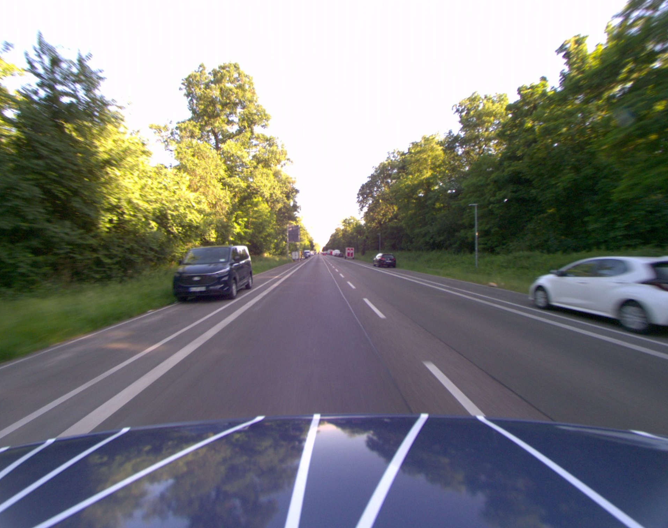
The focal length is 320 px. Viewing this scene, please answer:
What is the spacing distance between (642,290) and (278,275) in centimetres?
2017

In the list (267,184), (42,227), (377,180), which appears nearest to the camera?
(42,227)

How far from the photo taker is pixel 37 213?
10.0 metres

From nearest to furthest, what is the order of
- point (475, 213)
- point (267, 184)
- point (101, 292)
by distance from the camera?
point (101, 292), point (475, 213), point (267, 184)

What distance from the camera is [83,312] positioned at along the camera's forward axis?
7001mm

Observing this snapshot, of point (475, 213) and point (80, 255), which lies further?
point (475, 213)

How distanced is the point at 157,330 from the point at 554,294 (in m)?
9.83

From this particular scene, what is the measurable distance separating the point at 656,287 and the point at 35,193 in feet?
52.8

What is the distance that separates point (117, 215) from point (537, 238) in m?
27.5

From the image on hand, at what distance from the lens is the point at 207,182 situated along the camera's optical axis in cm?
2917

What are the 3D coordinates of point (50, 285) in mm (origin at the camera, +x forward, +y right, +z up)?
(11733, -10970, -834)

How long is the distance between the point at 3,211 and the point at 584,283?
1607 centimetres

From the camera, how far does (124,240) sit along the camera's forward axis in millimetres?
15279

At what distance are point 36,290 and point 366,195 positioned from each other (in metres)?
64.6

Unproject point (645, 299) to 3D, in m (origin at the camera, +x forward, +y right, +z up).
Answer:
(6.18, 5.69, -0.64)

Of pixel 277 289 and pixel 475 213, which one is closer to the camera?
pixel 277 289

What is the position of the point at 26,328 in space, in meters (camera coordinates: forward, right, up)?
(6.23, -6.33, -1.32)

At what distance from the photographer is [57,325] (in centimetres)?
650

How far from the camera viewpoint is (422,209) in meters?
44.5

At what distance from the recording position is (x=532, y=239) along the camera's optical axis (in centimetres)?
2545

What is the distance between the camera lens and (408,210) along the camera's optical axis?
1771 inches

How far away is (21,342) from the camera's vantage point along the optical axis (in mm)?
5628

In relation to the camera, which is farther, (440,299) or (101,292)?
(101,292)
